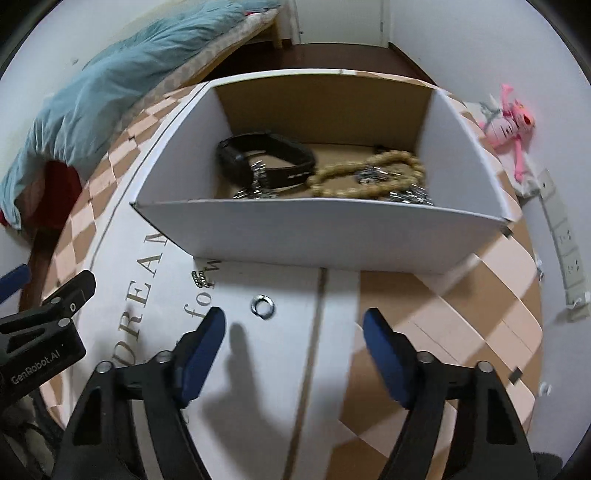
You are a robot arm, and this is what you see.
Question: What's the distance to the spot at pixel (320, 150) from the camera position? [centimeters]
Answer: 18.1 cm.

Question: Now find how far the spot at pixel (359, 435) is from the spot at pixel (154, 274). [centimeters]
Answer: 18.0 cm.

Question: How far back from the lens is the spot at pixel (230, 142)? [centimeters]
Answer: 16.5 cm.

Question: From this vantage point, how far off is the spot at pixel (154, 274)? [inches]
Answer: 6.0 in.

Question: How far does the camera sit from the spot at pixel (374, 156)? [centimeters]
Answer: 16.4 cm.

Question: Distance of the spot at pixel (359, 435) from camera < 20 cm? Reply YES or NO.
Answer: YES.

